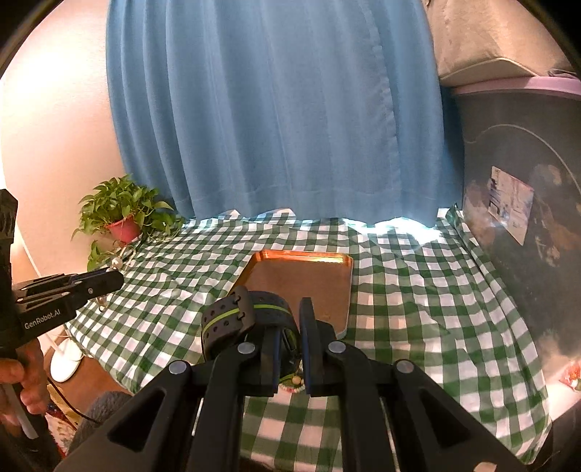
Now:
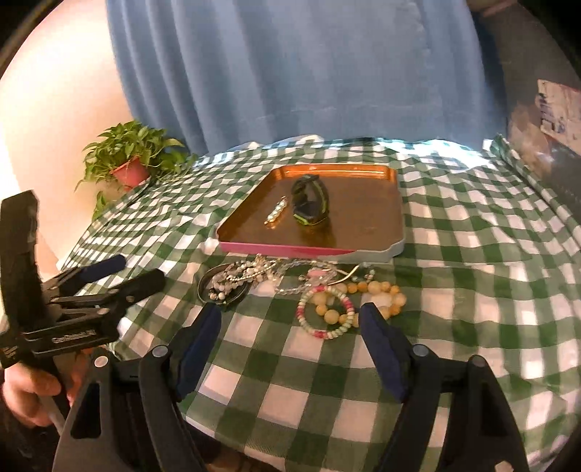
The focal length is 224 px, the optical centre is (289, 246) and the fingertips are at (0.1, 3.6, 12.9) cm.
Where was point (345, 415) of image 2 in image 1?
[305, 433]
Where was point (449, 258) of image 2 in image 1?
[379, 338]
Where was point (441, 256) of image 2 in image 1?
[373, 337]
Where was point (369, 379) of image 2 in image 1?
[318, 415]
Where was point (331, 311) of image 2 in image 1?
[296, 376]
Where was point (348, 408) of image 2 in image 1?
[306, 429]
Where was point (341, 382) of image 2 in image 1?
[302, 416]
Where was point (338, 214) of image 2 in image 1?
[303, 298]
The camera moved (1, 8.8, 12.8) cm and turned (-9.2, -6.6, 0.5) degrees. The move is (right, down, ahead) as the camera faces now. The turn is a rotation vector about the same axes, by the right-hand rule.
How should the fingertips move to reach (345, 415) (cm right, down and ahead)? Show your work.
Match in image 1: (305, 433)
Lens distortion: too large to triangulate
Estimated depth ≈ 12.1 cm
Right of the camera ≈ 3.9 cm
Down from the camera ≈ 12.0 cm
From the fingertips = (right, down, depth) − fingertips = (3.9, 12.0, 12.1) − (0.1, 3.6, 12.9) = (3.8, 8.4, -0.8) cm
Is that point where the fingertips would close? no
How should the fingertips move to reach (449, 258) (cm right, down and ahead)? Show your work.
Match in image 1: (379, 338)
Lens distortion: too large to triangulate
Estimated depth ≈ 20.6 cm
Right of the camera ≈ 18.1 cm
Down from the camera ≈ 1.3 cm
From the fingertips = (right, down, depth) − fingertips = (18.1, 1.3, 20.6) − (0.1, 3.6, 12.9) = (18.0, -2.3, 7.7) cm
Is that point where the fingertips would close? no
